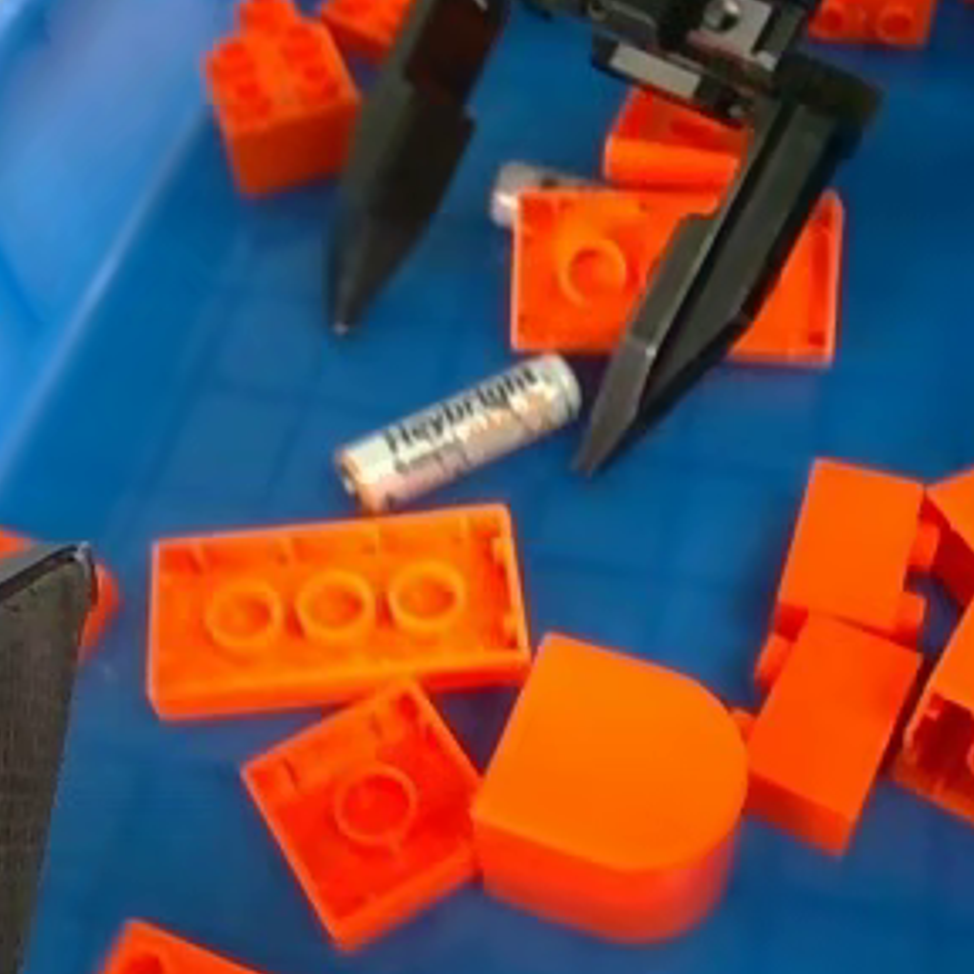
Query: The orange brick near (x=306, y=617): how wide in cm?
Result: 3.0 centimetres
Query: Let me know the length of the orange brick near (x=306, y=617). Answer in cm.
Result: 6.0 centimetres
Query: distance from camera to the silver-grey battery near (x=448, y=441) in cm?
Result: 23.3 centimetres
